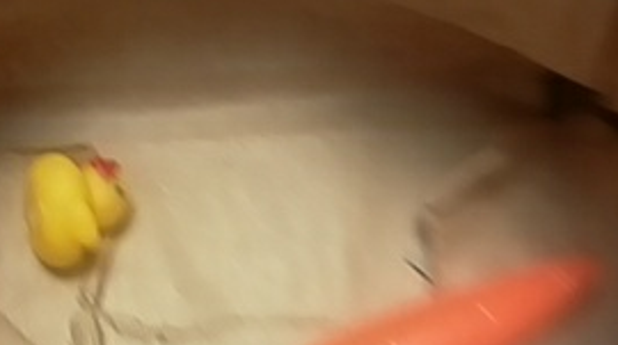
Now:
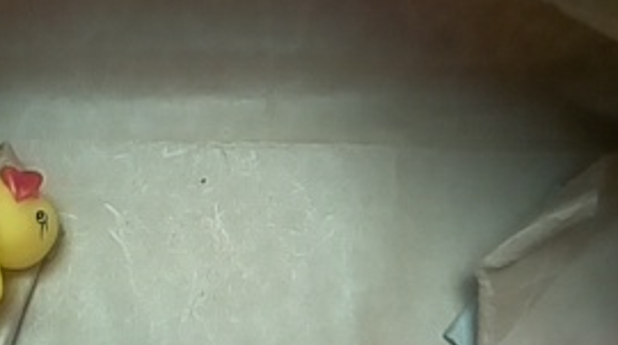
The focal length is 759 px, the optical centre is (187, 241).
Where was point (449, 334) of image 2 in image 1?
[410, 259]
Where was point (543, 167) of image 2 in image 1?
[470, 139]
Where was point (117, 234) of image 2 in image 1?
[169, 204]
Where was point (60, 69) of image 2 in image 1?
[120, 92]
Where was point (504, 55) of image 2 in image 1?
[435, 62]
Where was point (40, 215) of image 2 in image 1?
[120, 191]
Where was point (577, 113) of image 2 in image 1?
[493, 99]
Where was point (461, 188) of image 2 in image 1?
[411, 157]
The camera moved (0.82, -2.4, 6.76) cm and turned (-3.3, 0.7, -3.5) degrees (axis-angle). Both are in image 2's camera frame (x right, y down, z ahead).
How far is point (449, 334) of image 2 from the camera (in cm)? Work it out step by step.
Same point in image 1: (410, 259)
Lens distortion: small
Without the rotation = (410, 259) rotated by (3.3, -0.7, 3.5) degrees = (400, 229)
Disparity in y = 229 - 334 = -105 px
Pixels from centre = 229 - 241 = -12 px
Depth = (focal length * move down - pixels from centre * move ahead) / disparity = (759 * (-2.4) - (-12) * 6.76) / (-105) = (-1821.6 - (-81.12)) / (-105) = -1740.48 / (-105) = 16.6 cm
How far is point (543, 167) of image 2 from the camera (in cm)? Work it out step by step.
Same point in image 1: (470, 139)
Lens distortion: small
Without the rotation = (470, 139) rotated by (3.3, -0.7, 3.5) degrees = (469, 112)
Disparity in x = 469 - 543 = -74 px
Pixels from centre = 469 - 187 = 282 px
Depth = (focal length * move right - pixels from centre * move ahead) / disparity = (759 * 0.82 - 282 * 6.76) / (-74) = (622.38 - 1906.32) / (-74) = -1283.94 / (-74) = 17.4 cm
